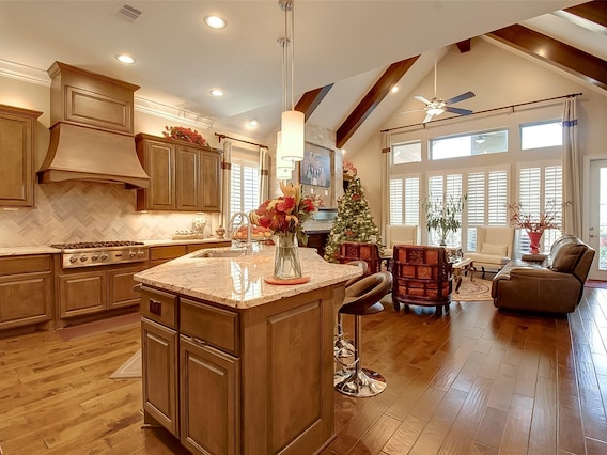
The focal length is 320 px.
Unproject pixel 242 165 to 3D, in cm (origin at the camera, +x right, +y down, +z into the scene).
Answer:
(-121, -124, 632)

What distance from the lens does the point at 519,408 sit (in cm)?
205

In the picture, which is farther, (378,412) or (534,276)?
(534,276)

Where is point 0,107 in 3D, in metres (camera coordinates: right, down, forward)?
(-3.22, -1.28, 3.51)

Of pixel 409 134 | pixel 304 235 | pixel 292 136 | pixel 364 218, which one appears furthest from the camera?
pixel 409 134

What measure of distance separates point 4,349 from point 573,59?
8801 mm

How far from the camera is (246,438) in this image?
1.37m

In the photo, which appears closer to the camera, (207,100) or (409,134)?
(207,100)

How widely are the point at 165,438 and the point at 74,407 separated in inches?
31.8

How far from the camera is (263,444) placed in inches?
56.5

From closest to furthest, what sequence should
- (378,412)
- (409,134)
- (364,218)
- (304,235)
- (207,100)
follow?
(304,235)
(378,412)
(207,100)
(364,218)
(409,134)

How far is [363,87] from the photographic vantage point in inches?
287

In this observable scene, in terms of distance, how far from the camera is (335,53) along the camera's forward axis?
3.41 meters

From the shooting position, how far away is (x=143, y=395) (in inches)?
77.0

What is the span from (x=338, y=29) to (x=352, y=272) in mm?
2359

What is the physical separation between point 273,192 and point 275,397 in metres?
5.50

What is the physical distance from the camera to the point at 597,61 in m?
5.04

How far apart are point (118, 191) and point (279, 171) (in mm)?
3185

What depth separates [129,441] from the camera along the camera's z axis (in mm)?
1867

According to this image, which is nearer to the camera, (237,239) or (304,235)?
(304,235)

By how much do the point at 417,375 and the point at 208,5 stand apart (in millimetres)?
3507

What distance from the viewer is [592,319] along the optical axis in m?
3.72

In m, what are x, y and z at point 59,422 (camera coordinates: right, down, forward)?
(-1.54, 1.23, 2.06)
